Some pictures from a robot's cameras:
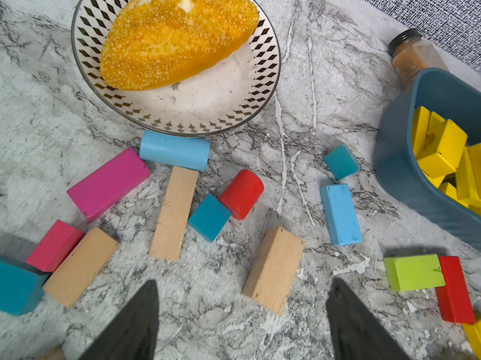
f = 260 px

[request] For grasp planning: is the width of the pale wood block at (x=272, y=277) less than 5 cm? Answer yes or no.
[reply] Yes
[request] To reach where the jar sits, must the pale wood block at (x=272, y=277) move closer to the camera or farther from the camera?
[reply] Farther
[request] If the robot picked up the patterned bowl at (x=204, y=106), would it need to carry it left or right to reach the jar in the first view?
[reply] Right
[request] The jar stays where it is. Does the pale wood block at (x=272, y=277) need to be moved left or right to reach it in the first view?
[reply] Right
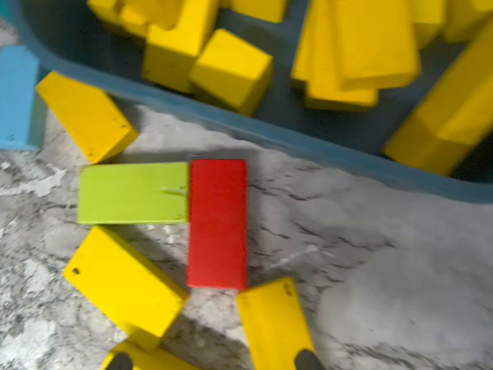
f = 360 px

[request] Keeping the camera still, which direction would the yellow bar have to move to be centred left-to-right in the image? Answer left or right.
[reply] Right
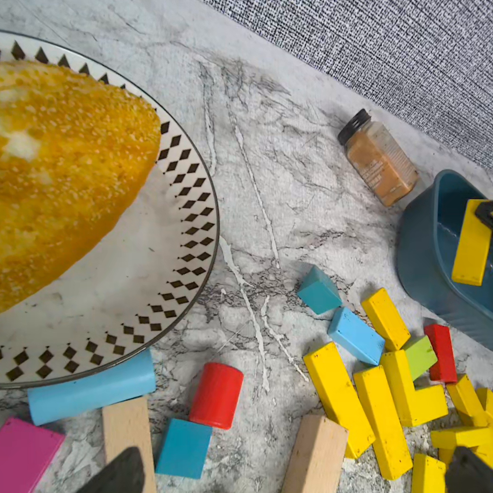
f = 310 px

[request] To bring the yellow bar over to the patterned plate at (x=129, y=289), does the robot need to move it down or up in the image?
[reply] Up
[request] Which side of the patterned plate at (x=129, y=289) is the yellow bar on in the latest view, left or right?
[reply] Right
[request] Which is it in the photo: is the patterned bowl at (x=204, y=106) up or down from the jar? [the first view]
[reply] Down
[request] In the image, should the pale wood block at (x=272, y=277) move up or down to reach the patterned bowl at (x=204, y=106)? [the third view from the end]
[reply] Up
